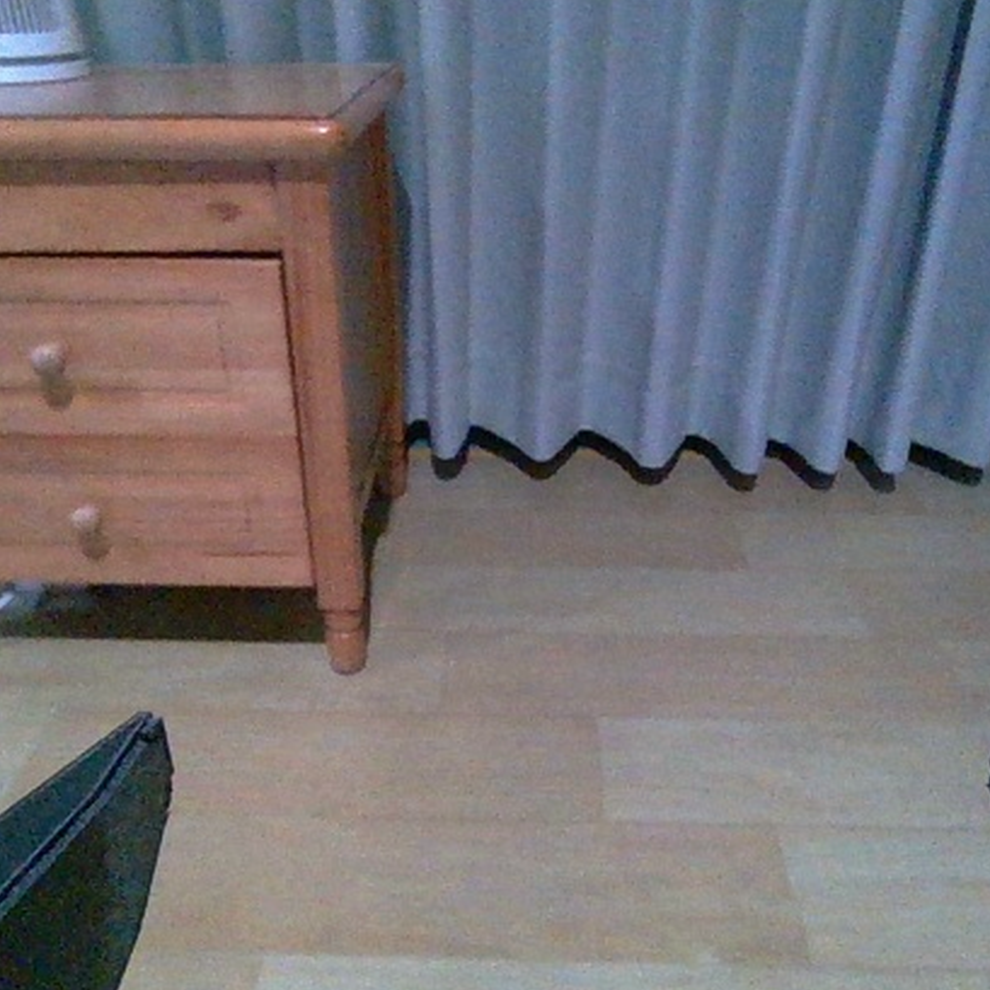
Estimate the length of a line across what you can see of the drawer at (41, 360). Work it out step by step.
Physical size ≈ 14.3 cm
Opposite edges: (41, 257), (41, 434)
Apparent size = 434 - 257 = 177 px
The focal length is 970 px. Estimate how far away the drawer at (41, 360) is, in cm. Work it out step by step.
Distance from the camera = focal length × physical size / apparent size = 970 × 14.3 / 177 = 78.4 cm
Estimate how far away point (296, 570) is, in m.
0.83
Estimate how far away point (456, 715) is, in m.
0.91
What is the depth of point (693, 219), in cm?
110.1
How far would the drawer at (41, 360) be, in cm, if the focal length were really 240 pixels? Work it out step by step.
Distance from the camera = focal length × physical size / apparent size = 240 × 14.3 / 177 = 19.4 cm
